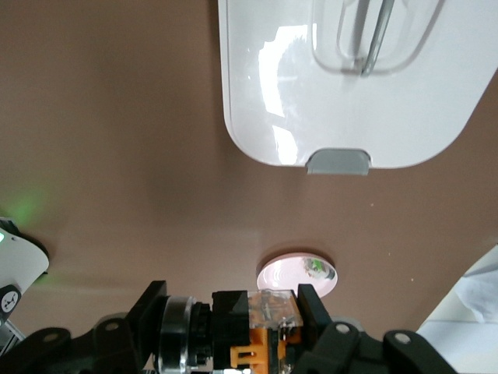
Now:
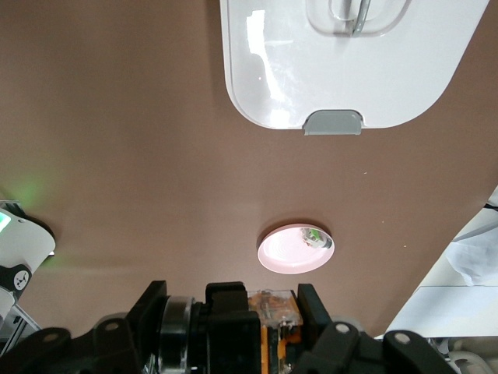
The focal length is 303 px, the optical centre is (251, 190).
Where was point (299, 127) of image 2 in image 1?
[302, 164]
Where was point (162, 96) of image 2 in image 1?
[162, 120]
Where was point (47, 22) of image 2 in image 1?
[48, 45]
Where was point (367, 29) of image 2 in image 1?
[378, 67]
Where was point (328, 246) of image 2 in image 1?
[331, 277]
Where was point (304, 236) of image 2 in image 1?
[306, 266]
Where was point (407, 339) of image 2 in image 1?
on the gripper
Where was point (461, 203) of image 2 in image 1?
[473, 239]
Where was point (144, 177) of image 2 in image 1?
[141, 200]
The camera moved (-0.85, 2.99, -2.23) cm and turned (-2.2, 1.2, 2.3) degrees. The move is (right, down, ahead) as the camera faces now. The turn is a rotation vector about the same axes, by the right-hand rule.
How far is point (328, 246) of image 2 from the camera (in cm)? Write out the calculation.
Same point in image 1: (331, 277)
Lens distortion: small
Corrected for the turn = (331, 277) rotated by (2.2, -1.2, -2.3) degrees = (327, 261)
Disparity in y = 261 - 246 = 15 px
Pixels from centre = 261 - 190 = 71 px
Depth = (focal length * move down - pixels from centre * move ahead) / disparity = (303 * 2.99 - 71 * (-2.23)) / 15 = (905.97 - (-158.33)) / 15 = 1064.3 / 15 = 71.0 cm
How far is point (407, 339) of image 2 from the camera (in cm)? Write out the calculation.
Same point in image 1: it moves with the camera, so can't triangulate
Depth by eye: about 10.2 cm
